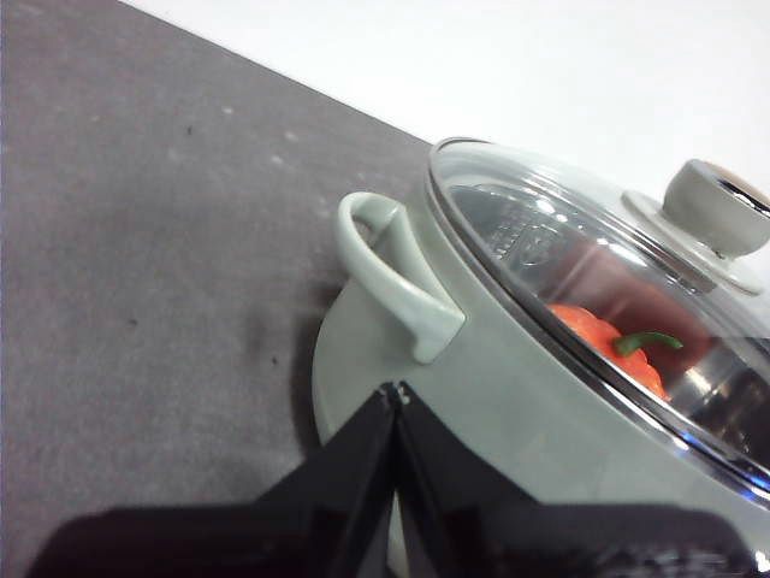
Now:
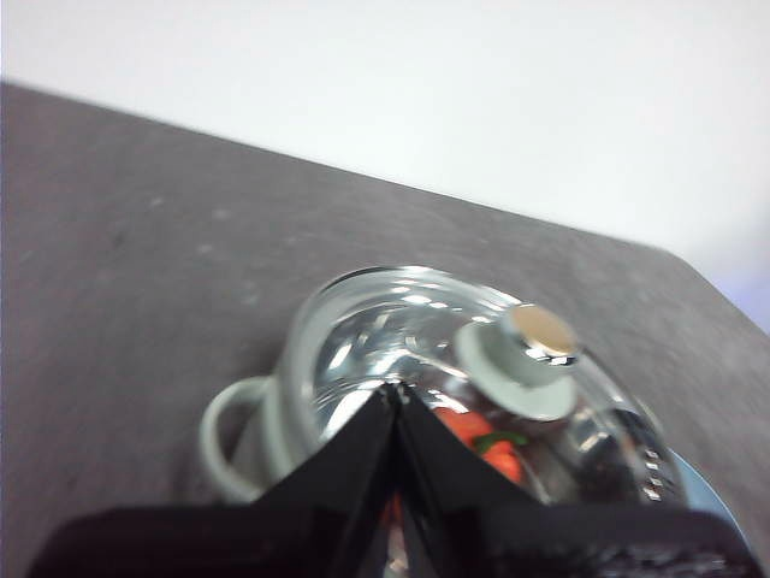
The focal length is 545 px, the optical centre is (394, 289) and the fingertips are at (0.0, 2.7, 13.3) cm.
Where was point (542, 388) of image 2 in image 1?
[740, 252]
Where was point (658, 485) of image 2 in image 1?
out of view
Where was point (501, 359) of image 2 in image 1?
[695, 207]
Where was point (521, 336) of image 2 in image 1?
[726, 179]
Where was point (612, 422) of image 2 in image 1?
[755, 353]
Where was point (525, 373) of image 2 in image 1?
[727, 226]
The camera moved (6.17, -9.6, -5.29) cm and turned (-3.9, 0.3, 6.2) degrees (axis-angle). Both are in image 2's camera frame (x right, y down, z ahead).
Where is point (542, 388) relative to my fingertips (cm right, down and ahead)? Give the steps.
In image 1: (740, 252)
Lens distortion: small
Corrected for the turn = (740, 252) rotated by (3.9, -0.3, -6.2) degrees = (731, 177)
Disparity in y = 177 − 388 = -211 px
Pixels from centre = 177 − 289 = -112 px
Depth = (focal length × move down − pixels from centre × move ahead) / disparity = (545 × (-9.6) − (-112) × (-5.29)) / (-211) = (-5232 − 592.48) / (-211) = -5824.48 / (-211) = 27.6 cm
Right of the camera = (x − centre x) × depth / focal length = (542 − 394) × 27.6 / 545 = 7.5 cm
Down from the camera = (y − centre y) × depth / focal length = (388 − 289) × 27.6 / 545 = 5.0 cm
From the fingertips = (right, down, depth) − fingertips = (7.5, 5.0, 27.6) − (0.0, 2.7, 13.3) = (7.5, 2.3, 14.3) cm
Would the fingertips close on that exact spot? no
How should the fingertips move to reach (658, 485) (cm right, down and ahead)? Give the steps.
In image 1: out of view, so can't triangulate
Estimated depth ≈ 31.8 cm
Right of the camera = (x − centre x) × depth / focal length = (658 − 394) × 31.8 / 545 = 15.4 cm
Down from the camera = (y − centre y) × depth / focal length = (485 − 289) × 31.8 / 545 = 11.4 cm
From the fingertips = (right, down, depth) − fingertips = (15.4, 11.4, 31.8) − (0.0, 2.7, 13.3) = (15.4, 8.7, 18.5) cm
Would the fingertips close on that exact spot? no
